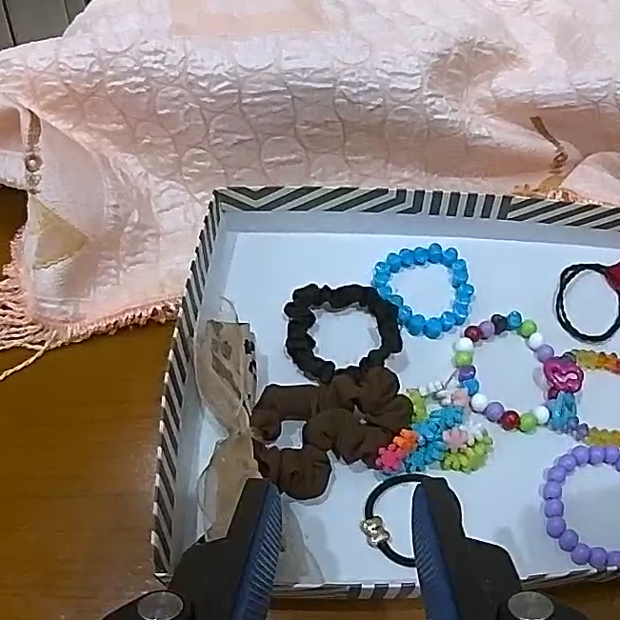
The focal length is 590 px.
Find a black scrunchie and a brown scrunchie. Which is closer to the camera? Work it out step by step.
Black scrunchie: pixel (309, 297), depth ≈ 31.9 cm
Brown scrunchie: pixel (356, 413), depth ≈ 27.2 cm
Compare the depths: 27.2 < 31.9
Answer: brown scrunchie
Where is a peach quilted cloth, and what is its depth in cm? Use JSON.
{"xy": [377, 30], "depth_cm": 33.5}
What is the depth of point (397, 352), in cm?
30.0
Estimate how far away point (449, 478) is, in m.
0.274
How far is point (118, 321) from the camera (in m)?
0.320
